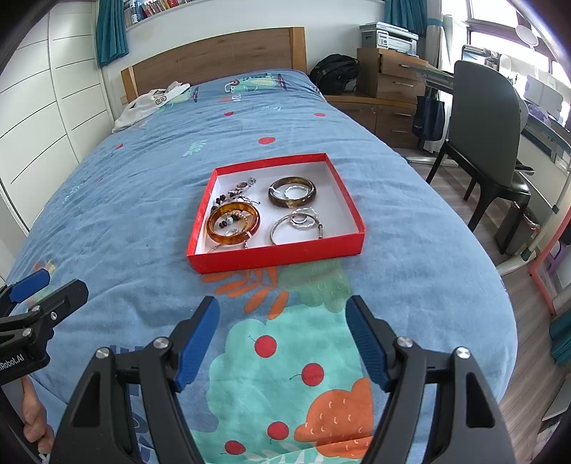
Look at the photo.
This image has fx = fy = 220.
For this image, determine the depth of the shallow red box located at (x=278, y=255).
It's about 24 centimetres away.

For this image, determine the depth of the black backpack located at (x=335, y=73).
It's about 120 centimetres away.

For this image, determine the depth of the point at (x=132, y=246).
It's about 29 centimetres away.

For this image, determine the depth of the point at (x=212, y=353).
It's about 19 centimetres away.

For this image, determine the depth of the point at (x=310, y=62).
It's about 132 centimetres away.

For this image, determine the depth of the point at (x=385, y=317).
It's about 19 centimetres away.

